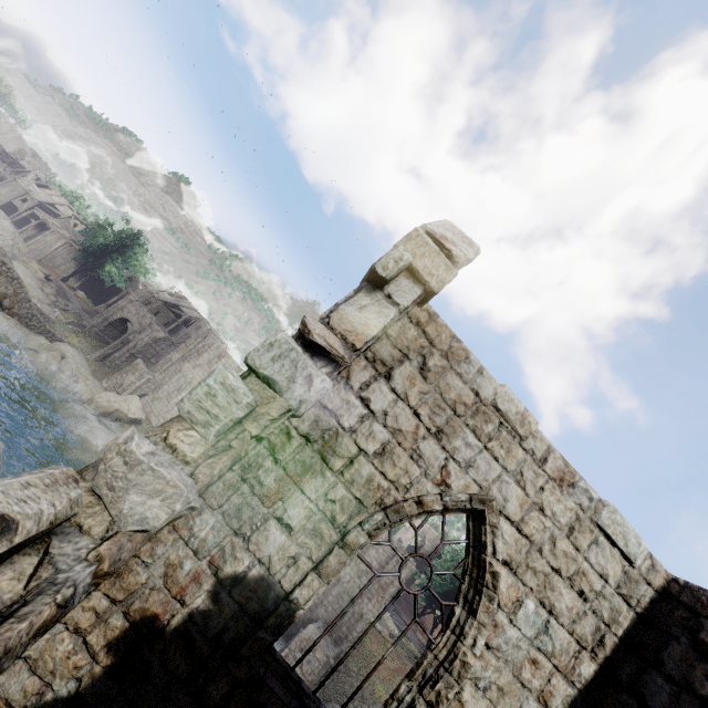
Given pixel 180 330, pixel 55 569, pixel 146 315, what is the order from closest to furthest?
pixel 55 569
pixel 146 315
pixel 180 330

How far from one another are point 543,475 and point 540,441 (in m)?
0.44

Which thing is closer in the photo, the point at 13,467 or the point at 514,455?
the point at 514,455

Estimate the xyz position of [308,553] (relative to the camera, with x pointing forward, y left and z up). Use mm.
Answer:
(4055, 526, -2287)

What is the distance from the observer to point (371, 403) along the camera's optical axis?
450cm

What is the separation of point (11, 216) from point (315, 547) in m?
81.6

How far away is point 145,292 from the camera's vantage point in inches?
2047

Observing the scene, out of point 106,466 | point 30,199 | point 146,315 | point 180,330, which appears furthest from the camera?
point 30,199

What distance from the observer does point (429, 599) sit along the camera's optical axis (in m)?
37.7

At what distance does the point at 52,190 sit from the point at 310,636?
81.8 m

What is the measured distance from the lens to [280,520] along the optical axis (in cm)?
406

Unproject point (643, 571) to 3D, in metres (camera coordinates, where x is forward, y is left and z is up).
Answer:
(4.82, -3.94, -2.96)

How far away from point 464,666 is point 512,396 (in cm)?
327

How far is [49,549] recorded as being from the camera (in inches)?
51.8

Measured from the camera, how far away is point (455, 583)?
124 feet

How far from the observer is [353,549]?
4.12 m

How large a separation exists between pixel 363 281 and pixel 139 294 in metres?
58.5

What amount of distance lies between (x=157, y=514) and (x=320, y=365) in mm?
1408

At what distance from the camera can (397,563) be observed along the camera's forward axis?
81.4 feet

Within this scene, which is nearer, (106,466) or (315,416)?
(106,466)

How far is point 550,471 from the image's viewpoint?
15.8 ft

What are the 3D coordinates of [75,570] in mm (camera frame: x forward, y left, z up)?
(1300, 1022, -794)

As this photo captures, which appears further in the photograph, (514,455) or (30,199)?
(30,199)
